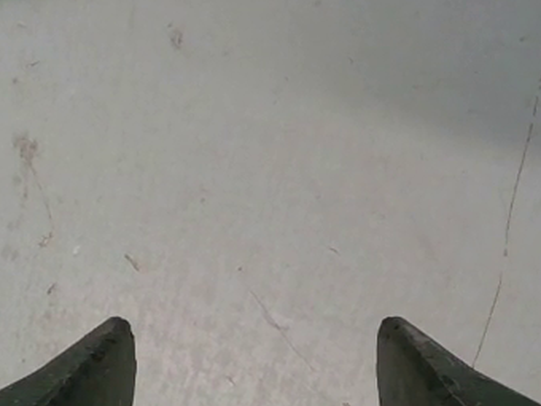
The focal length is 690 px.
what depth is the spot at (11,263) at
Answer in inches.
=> 10.1 in.
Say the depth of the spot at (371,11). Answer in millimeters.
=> 204 mm.
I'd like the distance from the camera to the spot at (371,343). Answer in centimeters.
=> 21.9 cm.
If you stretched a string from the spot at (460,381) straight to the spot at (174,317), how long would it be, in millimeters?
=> 152 mm.
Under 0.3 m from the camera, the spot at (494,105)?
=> Yes.
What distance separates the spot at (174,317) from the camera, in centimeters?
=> 24.0 cm.
